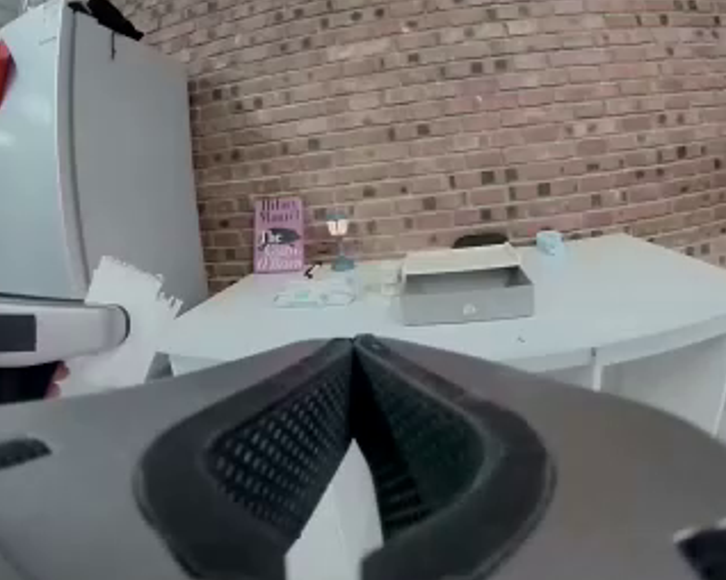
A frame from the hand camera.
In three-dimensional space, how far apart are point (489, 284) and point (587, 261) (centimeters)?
31.9
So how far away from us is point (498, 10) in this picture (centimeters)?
80.5
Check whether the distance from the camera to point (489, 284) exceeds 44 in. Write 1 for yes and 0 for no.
0
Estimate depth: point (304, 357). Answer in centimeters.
10.4
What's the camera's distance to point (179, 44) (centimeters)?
98.0
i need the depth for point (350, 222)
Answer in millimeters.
1108
